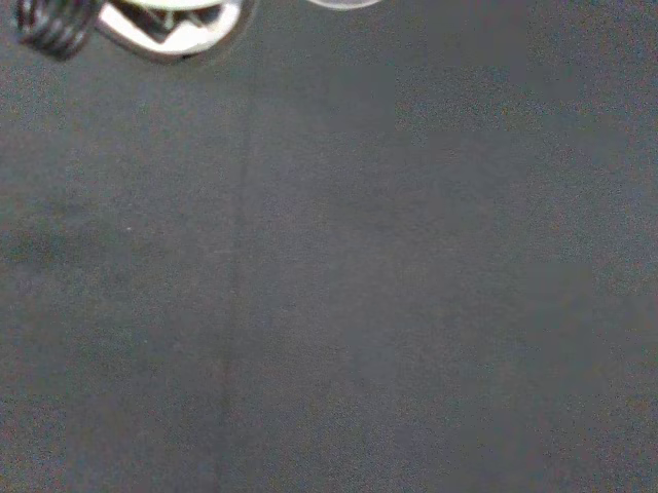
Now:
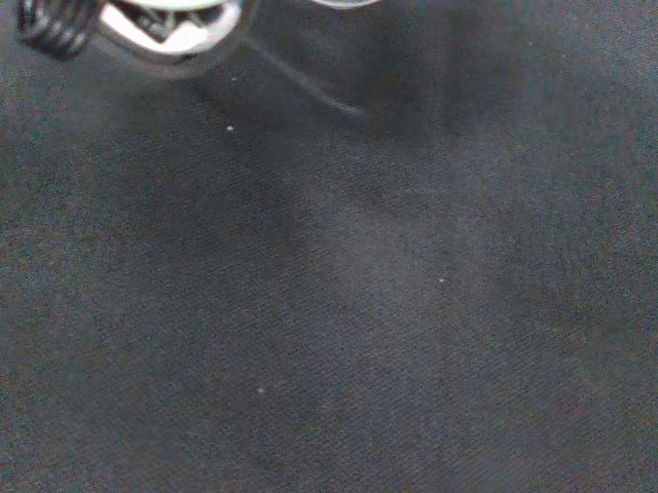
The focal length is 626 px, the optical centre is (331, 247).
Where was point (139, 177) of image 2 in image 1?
[86, 253]
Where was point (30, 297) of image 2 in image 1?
[41, 308]
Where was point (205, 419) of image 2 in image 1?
[122, 354]
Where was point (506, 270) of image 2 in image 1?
[265, 285]
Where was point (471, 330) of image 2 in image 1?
[246, 312]
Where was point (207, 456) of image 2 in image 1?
[124, 368]
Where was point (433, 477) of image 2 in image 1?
[225, 372]
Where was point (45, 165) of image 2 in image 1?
[42, 251]
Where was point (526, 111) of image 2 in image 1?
[281, 208]
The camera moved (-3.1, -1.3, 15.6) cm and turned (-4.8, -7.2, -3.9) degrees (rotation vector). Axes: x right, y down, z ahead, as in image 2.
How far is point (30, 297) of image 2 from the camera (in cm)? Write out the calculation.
In image 1: (41, 308)
Lens distortion: small
Without the rotation = (41, 308) rotated by (4.8, 7.2, 3.9) degrees = (131, 237)
Disparity in x = 131 − 30 = 101 px
Pixels from centre = 131 − 331 = -200 px
Depth = (focal length × move right − pixels from centre × move ahead) / disparity = (626 × (-3.1) − (-200) × 15.6) / 101 = (-1940.6 − (-3120)) / 101 = 1179.4 / 101 = 11.7 cm
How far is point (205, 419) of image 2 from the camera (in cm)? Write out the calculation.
In image 1: (122, 354)
Lens distortion: small
Without the rotation = (122, 354) rotated by (4.8, 7.2, 3.9) degrees = (203, 287)
Disparity in y = 287 − 419 = -132 px
Pixels from centre = 287 − 247 = 40 px
Depth = (focal length × move down − pixels from centre × move ahead) / disparity = (626 × (-1.3) − 40 × 15.6) / (-132) = (-813.8 − 624) / (-132) = -1437.8 / (-132) = 10.9 cm
